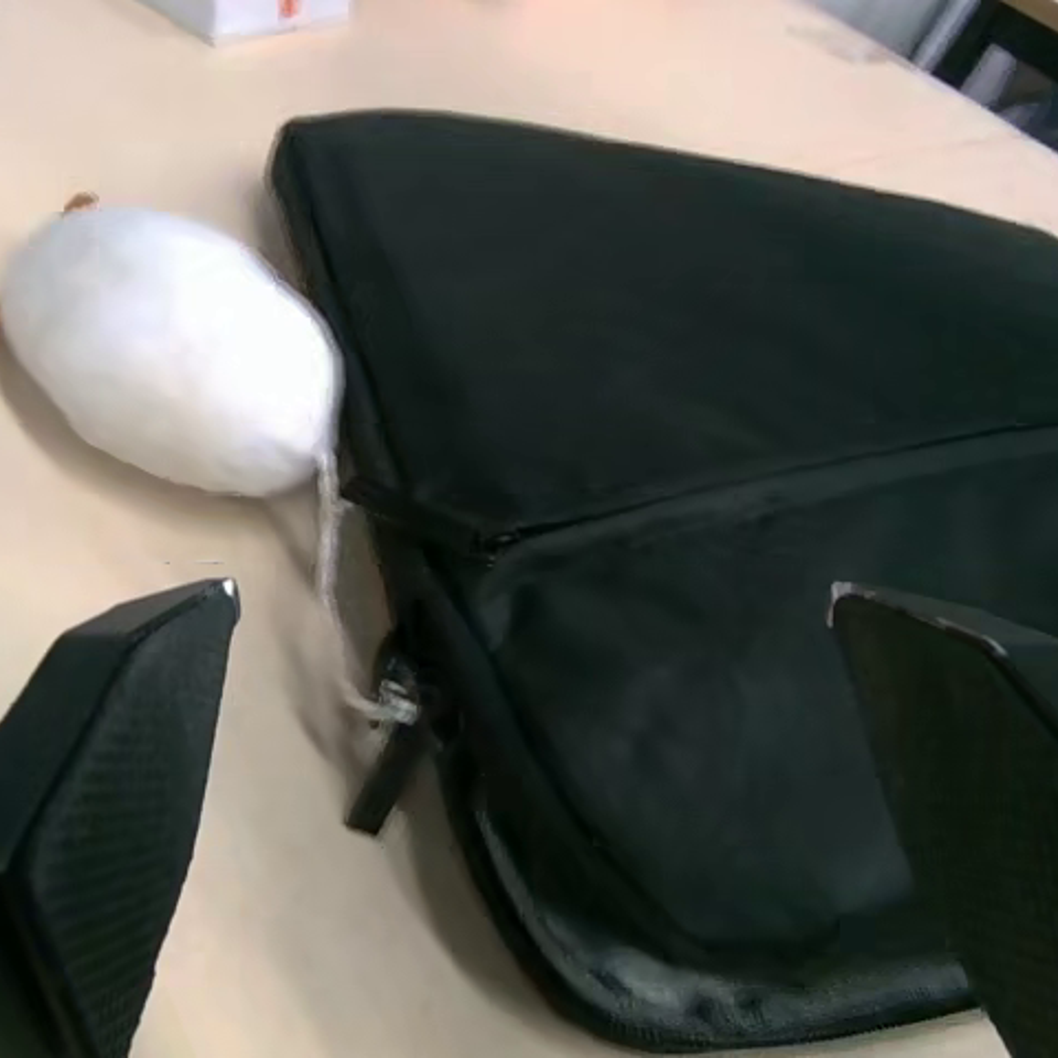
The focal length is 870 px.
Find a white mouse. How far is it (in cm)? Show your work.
Position in the image: (175, 351)
Opposite edges: (82, 435), (217, 231)
Size in pixels = sqrt((217 - 82)^2 + (435 - 231)^2) = 245 px
True size ≈ 5.8 cm
Distance from the camera = focal length * true size / size in pixels = 870 * 5.8 / 245 = 20.6 cm
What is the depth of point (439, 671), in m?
0.166
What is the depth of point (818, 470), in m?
0.203
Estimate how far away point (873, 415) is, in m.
0.223
